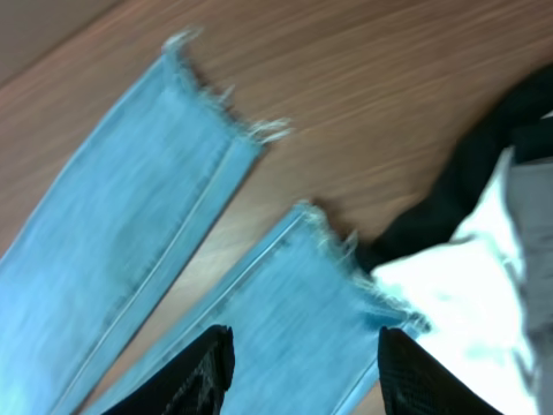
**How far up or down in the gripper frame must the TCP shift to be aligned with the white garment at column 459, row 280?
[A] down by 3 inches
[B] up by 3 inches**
A

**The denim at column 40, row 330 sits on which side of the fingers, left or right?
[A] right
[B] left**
B

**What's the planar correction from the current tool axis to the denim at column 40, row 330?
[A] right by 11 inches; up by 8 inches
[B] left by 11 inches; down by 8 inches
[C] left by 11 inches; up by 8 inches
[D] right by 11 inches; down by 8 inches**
B

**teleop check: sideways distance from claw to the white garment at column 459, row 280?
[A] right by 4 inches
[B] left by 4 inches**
A

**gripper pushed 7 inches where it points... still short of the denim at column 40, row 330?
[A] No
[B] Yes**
B

